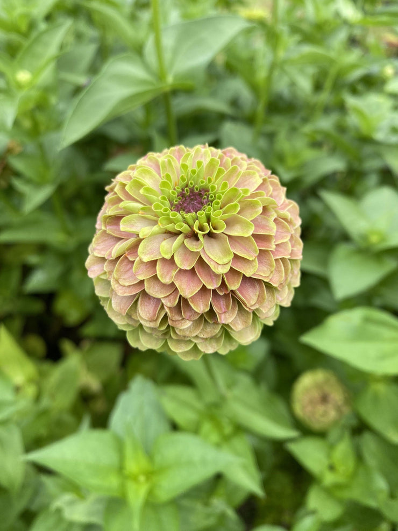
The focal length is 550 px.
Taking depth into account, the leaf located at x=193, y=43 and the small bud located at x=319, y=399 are 196 mm apart.
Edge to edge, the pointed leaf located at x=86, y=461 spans 24 mm.
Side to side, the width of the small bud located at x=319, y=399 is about 31 mm.
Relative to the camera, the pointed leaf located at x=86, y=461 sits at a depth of 229 mm.
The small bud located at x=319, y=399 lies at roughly 303 mm from the camera.
